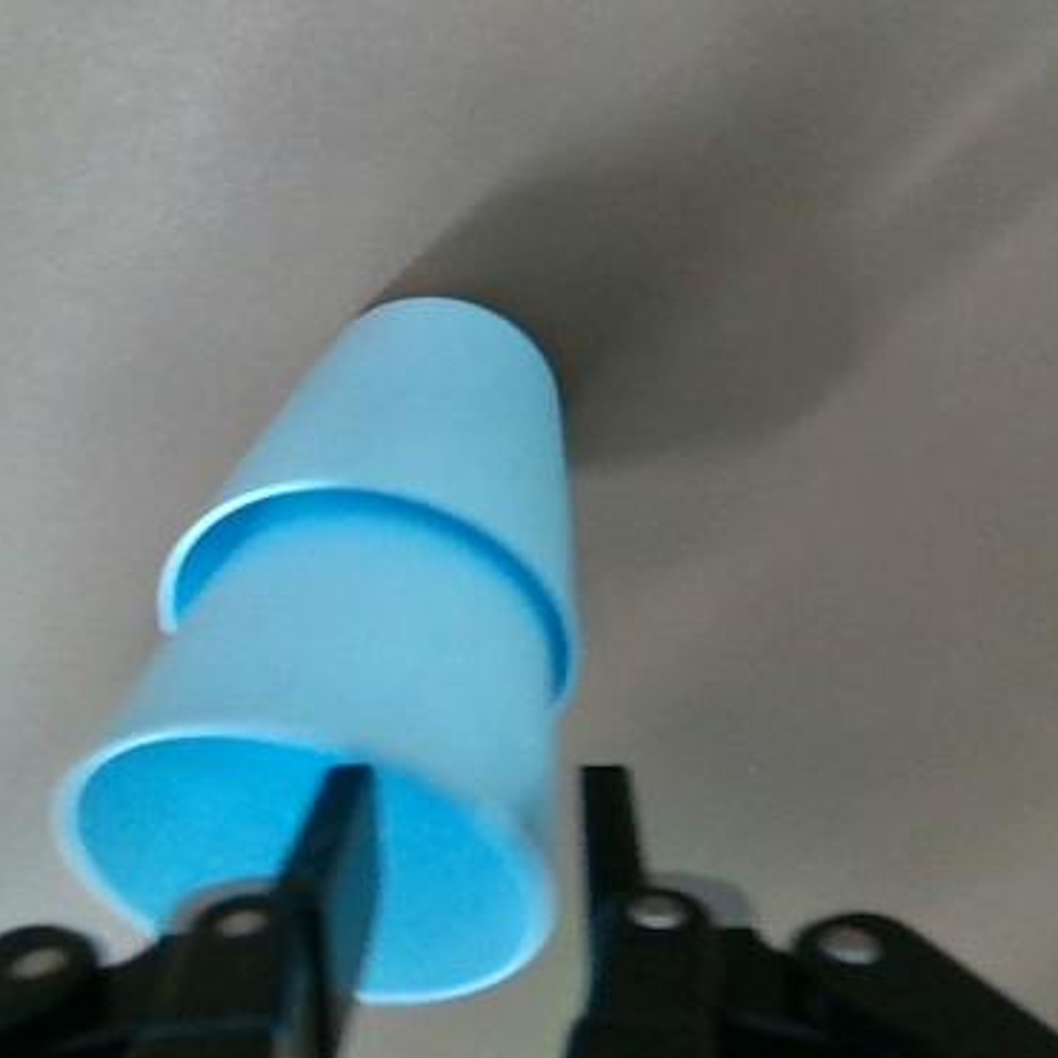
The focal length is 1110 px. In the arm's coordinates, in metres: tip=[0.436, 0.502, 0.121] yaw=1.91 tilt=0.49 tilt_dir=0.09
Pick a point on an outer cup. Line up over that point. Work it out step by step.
Outer cup: pixel (470, 398)
Where the gripper would land: (559, 414)
Offset right in the picture ≈ -0.012 m
Offset up in the picture ≈ 0.027 m
Picture right, in the arm's axes = (cos(yaw), sin(yaw)) = (cos(1.91), sin(1.91)) = (-0.333, 0.943)
Picture up, in the arm's axes = (-sin(yaw), cos(yaw)) = (-0.943, -0.333)
Move = offset right × picture right + offset up × picture up = -0.012 × (-0.333, 0.943) + 0.027 × (-0.943, -0.333) = (-0.021, -0.020) m
Goal = tip + move = (0.436, 0.502) + (-0.021, -0.020) = (0.415, 0.482) m
Distance to move = √((-0.021)² + (-0.020)²) = 0.029 m
Lined up already (within 0.02 m)? 0.029 ≥ 0.02, so no
